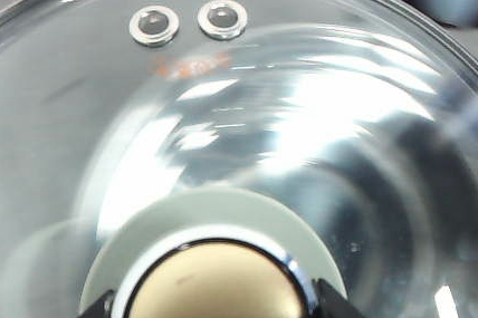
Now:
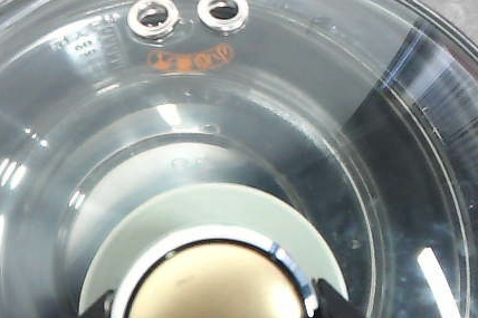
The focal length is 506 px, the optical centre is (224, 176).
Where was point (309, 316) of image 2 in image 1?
moved
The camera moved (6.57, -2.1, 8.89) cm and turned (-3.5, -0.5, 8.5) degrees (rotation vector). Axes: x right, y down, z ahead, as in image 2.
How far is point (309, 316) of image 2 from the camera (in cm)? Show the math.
Match in image 1: it moved, so can't triangulate
Depth ≈ 11.3 cm
